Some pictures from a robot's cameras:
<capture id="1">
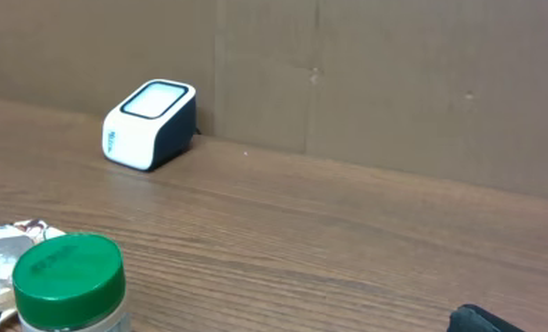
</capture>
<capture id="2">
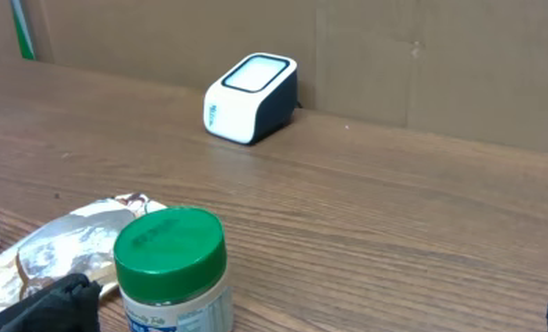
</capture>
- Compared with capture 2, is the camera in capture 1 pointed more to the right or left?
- right
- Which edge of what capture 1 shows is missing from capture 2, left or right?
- right
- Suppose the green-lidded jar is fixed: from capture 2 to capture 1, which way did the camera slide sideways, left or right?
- right
